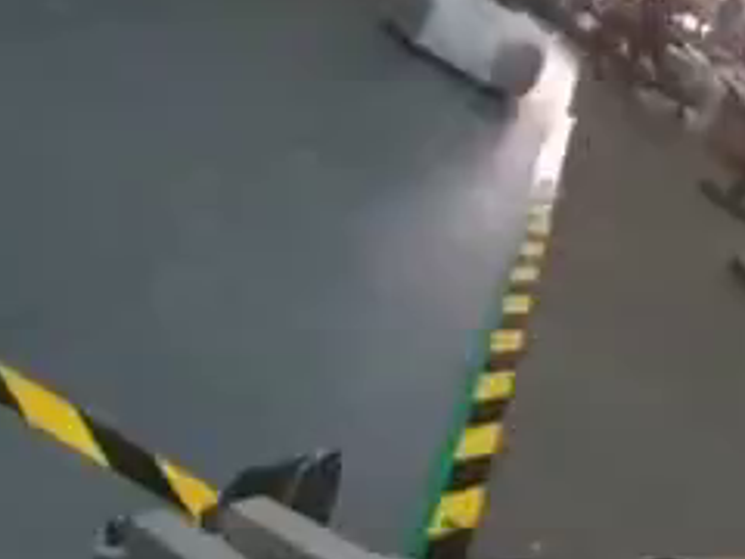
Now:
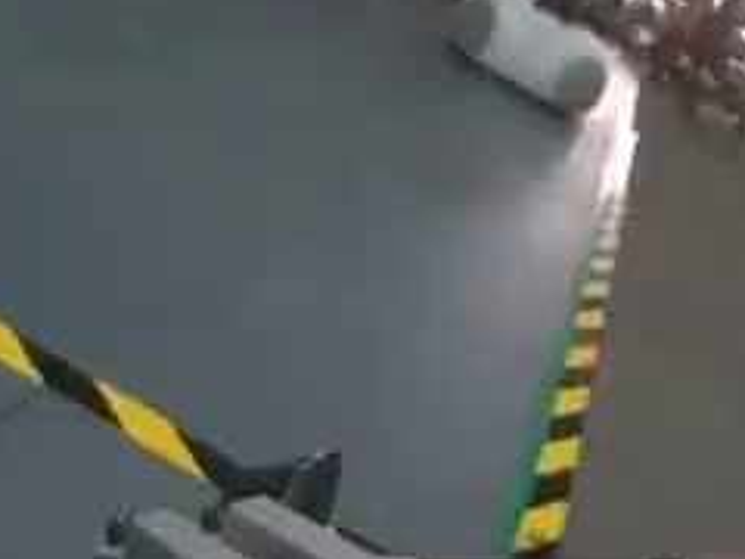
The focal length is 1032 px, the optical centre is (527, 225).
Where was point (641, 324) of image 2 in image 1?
[568, 311]
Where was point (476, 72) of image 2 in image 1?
[412, 53]
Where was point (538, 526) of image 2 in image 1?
[455, 511]
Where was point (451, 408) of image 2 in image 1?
[370, 393]
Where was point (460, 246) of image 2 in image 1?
[388, 229]
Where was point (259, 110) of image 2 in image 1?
[183, 87]
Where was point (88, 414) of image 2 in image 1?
out of view
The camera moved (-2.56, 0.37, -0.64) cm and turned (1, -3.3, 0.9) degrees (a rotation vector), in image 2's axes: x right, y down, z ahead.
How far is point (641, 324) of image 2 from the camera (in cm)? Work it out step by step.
In image 1: (568, 311)
Lens distortion: small
Without the rotation = (568, 311) rotated by (-1, 3.3, -0.9) degrees = (629, 328)
Disparity in x = 629 − 641 = -12 px
Pixels from centre = 629 − 527 = 102 px
Depth = (focal length × move right − pixels from centre × move ahead) ÷ disparity = (1032 × (-2.56) − 102 × (-0.64)) ÷ (-12) = (-2641.92 − (-65.28)) ÷ (-12) = -2576.64 ÷ (-12) = 214.7 cm
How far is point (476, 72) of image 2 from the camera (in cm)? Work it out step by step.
In image 1: (412, 53)
Lens distortion: small
Without the rotation = (412, 53) rotated by (-1, 3.3, -0.9) degrees = (470, 74)
Disparity in x = 470 − 476 = -6 px, too small to triangulate
Depth by eye ≈ 375.2 cm
